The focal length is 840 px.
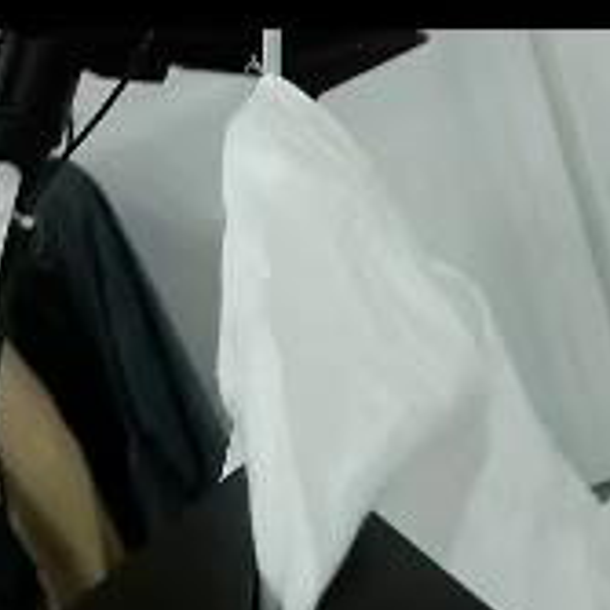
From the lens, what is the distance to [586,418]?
3.462 ft

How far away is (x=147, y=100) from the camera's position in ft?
3.481

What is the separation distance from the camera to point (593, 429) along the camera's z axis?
3.463 feet

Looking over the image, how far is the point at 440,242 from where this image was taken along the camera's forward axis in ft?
3.413

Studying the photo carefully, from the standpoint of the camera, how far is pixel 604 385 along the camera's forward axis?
3.455 feet

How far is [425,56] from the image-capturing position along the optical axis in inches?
40.20

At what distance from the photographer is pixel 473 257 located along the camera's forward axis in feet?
3.416

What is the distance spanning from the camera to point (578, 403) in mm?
1054

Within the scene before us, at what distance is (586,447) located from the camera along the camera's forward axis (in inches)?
41.60
